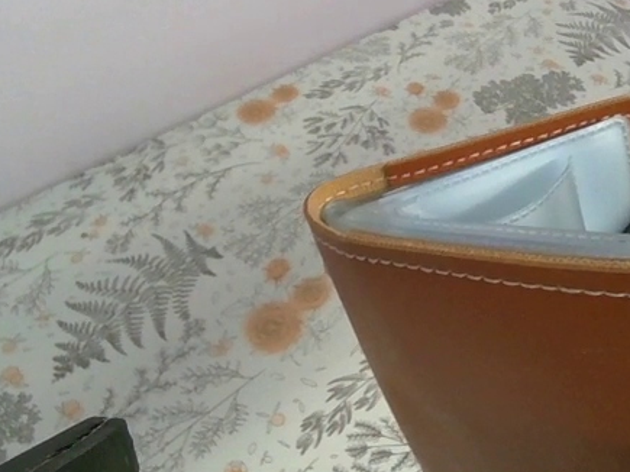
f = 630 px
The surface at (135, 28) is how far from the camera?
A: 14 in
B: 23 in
B: 23 in
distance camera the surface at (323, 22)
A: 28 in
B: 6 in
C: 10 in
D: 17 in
A: 28 in
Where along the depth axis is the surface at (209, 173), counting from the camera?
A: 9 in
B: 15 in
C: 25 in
C: 25 in
